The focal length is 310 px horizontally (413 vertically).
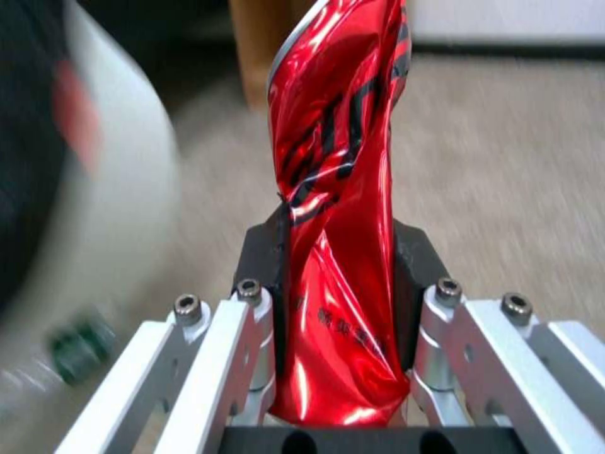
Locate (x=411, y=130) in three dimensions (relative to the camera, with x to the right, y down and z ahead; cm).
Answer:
(24.8, -16.7, 69.3)

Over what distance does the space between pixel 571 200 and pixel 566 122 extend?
0.226 m

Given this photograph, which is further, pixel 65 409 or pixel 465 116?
pixel 465 116

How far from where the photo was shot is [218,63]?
108.3cm

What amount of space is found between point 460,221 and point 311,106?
1.542ft

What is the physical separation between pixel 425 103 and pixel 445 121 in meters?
0.083

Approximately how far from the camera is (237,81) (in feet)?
3.160

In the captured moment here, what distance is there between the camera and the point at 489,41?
0.929 meters

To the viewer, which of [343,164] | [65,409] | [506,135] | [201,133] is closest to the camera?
[343,164]

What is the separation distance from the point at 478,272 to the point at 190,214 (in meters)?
0.490

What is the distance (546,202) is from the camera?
513 millimetres

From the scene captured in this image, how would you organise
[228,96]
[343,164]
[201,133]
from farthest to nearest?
[228,96], [201,133], [343,164]

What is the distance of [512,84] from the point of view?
0.774 meters

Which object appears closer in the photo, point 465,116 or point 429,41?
point 465,116

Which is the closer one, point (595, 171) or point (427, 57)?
point (595, 171)

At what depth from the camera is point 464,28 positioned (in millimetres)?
942

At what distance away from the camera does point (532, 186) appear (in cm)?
54.0

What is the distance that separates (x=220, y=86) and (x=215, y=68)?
148 mm

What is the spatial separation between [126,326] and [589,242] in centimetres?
68.6

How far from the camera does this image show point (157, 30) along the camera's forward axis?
0.794 m

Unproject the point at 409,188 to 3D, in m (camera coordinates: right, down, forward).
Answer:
(0.200, -0.056, 0.569)

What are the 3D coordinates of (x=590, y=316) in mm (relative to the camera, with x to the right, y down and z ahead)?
(363, 83, 384)

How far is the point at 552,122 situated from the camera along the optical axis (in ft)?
2.149
